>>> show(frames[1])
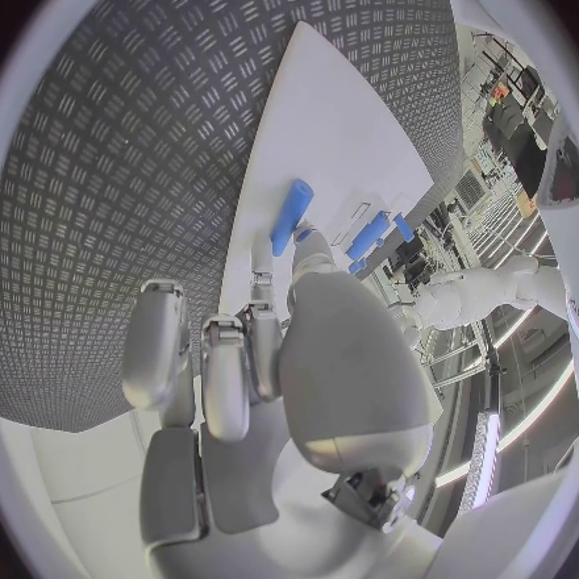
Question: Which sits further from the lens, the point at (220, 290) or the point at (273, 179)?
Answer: The point at (220, 290)

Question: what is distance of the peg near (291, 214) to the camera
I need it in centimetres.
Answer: 10.9 cm

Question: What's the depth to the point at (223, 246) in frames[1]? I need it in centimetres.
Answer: 12.5 cm

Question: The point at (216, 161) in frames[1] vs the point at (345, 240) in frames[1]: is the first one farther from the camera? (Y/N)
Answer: N

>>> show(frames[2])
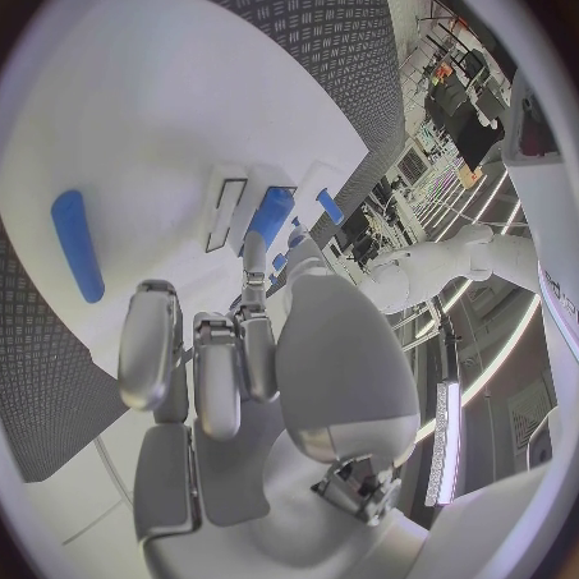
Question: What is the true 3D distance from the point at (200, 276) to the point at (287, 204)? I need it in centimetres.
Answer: 10.8 cm

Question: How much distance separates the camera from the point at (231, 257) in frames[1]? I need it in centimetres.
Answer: 13.2 cm

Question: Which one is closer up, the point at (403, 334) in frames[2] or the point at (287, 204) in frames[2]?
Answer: The point at (287, 204) in frames[2]

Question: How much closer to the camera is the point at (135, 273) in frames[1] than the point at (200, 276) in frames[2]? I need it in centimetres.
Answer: 7.8 cm

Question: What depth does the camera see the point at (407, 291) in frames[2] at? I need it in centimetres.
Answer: 31.5 cm

